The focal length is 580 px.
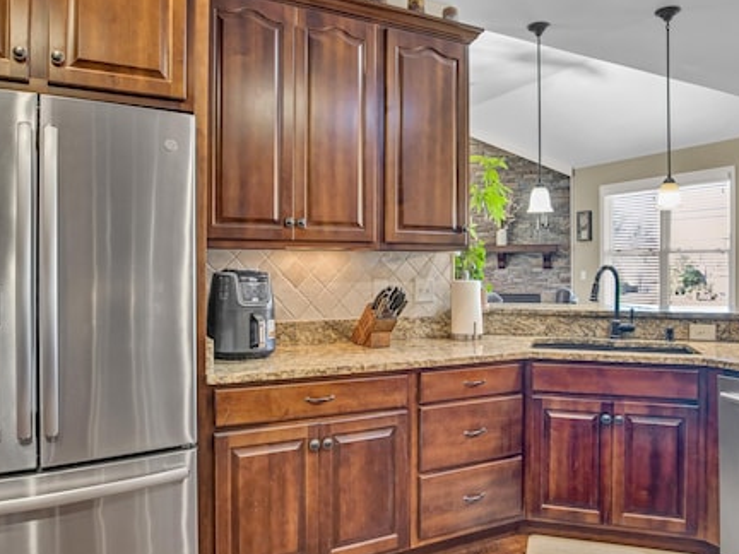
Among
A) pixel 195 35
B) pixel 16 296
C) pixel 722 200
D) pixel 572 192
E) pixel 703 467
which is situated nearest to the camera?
pixel 16 296

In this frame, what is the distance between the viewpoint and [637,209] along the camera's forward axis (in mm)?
7250

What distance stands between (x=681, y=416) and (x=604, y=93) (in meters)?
4.44

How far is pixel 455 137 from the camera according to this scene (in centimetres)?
286

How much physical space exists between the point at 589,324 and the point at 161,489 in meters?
2.28

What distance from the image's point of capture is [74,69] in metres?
1.76

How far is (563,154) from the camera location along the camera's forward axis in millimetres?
7828

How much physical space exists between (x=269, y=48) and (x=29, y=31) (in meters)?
0.96

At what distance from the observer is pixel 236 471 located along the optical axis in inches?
81.2

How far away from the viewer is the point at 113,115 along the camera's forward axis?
1.74 metres

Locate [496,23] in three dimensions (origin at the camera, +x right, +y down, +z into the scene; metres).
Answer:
(0.77, -1.53, 3.48)

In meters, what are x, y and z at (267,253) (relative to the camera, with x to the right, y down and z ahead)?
(-0.47, -0.11, 2.71)

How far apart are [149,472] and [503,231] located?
730cm

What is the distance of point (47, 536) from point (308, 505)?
877 millimetres

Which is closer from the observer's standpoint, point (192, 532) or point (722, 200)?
point (192, 532)

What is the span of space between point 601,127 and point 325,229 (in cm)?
529

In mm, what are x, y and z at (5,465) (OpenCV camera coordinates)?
(-989, 514, 1594)

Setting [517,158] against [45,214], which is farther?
[517,158]

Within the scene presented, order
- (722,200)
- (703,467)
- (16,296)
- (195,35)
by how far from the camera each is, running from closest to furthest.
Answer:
(16,296), (195,35), (703,467), (722,200)

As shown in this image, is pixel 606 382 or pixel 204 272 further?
pixel 606 382

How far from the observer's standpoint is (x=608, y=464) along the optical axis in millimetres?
2531

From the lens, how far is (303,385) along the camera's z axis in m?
2.17

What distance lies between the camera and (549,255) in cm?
829
